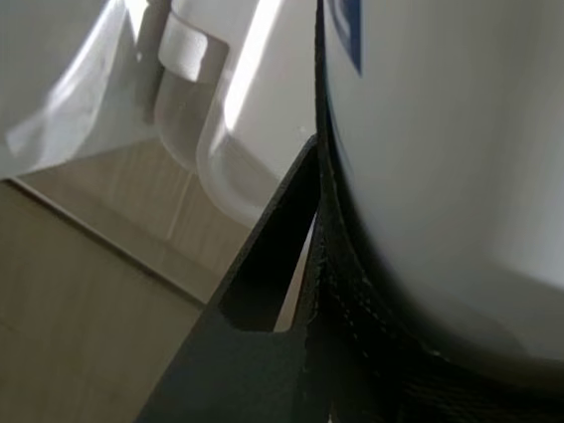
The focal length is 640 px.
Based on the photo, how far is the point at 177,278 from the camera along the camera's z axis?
0.716 m

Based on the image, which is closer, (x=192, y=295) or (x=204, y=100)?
(x=204, y=100)

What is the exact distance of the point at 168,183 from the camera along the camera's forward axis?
0.688m

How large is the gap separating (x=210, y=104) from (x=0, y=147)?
6.9 centimetres

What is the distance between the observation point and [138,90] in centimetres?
25.9

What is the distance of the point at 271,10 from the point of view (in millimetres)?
221

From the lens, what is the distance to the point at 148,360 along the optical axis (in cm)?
77.5

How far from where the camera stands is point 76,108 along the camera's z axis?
0.786 ft

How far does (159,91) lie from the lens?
260mm

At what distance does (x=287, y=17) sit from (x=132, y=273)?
21.47 inches

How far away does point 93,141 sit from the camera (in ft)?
0.840

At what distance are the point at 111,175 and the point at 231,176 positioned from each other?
484mm

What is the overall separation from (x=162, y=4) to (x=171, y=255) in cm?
50.2

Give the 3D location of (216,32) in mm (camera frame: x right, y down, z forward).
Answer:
(-22, -63, 231)

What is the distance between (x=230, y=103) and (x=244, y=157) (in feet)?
0.070

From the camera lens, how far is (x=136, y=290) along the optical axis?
28.98 inches

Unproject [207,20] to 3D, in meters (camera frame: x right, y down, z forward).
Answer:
(-0.025, -0.067, 0.231)

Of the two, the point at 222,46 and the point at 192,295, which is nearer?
the point at 222,46

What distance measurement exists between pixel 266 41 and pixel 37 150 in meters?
0.085

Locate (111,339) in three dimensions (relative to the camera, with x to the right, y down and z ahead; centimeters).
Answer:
(-18.5, 14.4, 78.2)
